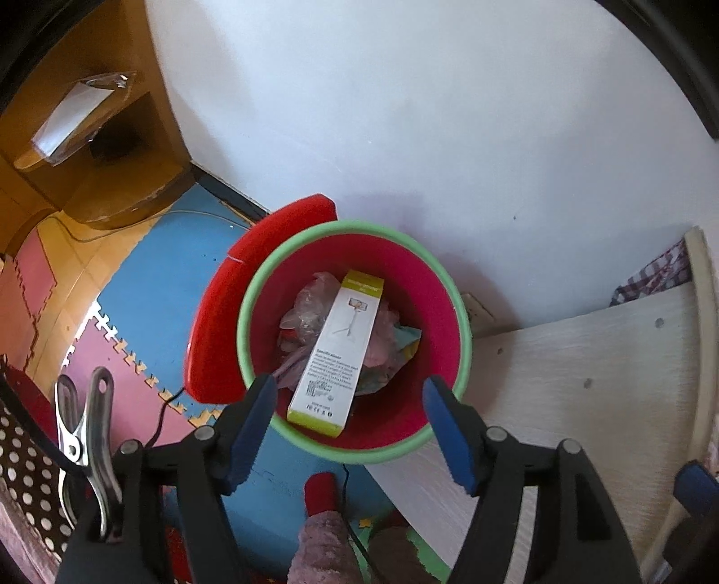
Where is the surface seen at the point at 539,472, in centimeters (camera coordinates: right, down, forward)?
(5.2, 4.5, 5.1)

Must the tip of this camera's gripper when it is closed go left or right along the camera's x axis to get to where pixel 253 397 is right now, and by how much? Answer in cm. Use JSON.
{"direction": "left", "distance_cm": 3.3}

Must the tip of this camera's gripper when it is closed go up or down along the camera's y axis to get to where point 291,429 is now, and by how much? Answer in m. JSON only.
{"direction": "down", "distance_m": 0.082}

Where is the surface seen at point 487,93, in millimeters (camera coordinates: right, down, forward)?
(124, -190, 164)

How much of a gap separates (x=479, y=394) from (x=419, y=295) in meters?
0.193

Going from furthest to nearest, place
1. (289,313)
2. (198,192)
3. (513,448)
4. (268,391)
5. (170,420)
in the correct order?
(198,192), (170,420), (289,313), (268,391), (513,448)

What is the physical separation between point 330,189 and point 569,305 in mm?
424

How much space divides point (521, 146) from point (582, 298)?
0.226 m

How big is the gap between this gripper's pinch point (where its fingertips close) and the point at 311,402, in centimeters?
13.4

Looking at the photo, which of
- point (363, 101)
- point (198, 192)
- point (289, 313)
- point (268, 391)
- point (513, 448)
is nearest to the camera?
point (513, 448)

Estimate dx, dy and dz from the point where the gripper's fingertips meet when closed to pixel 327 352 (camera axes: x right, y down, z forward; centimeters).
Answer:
(-2.1, 1.2, 14.7)

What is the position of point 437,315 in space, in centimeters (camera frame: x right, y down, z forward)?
(11.3, 1.0, 33.6)

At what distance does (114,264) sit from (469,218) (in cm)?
98.5

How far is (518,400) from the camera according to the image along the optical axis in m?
0.297

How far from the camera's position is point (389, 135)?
0.910ft

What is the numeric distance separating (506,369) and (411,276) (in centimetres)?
21.0

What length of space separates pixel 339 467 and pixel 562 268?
72.1cm

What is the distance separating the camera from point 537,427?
0.780 ft

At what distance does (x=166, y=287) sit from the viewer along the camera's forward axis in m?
0.686

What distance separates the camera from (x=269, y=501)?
62.6 centimetres

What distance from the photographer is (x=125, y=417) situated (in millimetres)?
580

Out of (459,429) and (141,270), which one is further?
(141,270)

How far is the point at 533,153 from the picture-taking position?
0.186m

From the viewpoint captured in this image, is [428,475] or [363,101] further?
[428,475]

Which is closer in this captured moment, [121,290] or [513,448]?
[513,448]

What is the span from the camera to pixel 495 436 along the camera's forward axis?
6.3 centimetres

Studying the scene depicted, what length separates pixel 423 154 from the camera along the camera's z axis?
274mm
